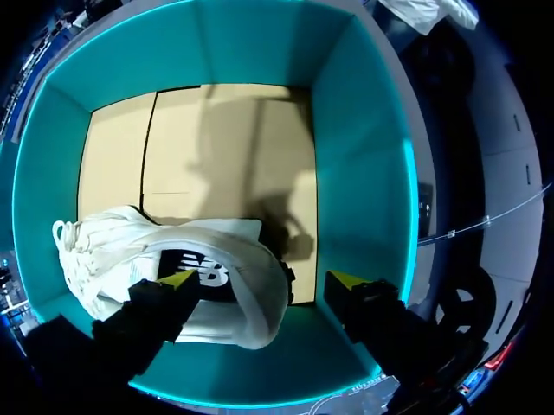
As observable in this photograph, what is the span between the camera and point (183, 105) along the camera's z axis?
7.56 inches

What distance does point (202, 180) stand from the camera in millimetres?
196

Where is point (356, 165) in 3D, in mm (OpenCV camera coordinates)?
(66, -32, 130)

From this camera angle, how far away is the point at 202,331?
0.102 m

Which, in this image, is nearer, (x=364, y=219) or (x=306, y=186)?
(x=364, y=219)

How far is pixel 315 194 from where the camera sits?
21.3cm

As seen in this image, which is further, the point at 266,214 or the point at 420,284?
the point at 420,284

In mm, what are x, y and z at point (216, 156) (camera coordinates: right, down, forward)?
(-63, -58, 198)

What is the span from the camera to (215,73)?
0.563ft

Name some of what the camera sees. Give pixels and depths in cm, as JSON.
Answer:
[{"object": "tan cardboard floor", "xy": [216, 147], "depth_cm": 19.8}]

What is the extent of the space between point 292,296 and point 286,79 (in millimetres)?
275

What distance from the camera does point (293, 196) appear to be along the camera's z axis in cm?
20.9

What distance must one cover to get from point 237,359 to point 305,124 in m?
0.264

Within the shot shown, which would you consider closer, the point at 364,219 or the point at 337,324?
the point at 364,219

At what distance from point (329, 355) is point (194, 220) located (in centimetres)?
19.6

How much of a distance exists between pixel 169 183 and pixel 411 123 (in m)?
0.416

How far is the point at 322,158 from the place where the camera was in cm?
19.2

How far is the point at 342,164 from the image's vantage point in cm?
15.1
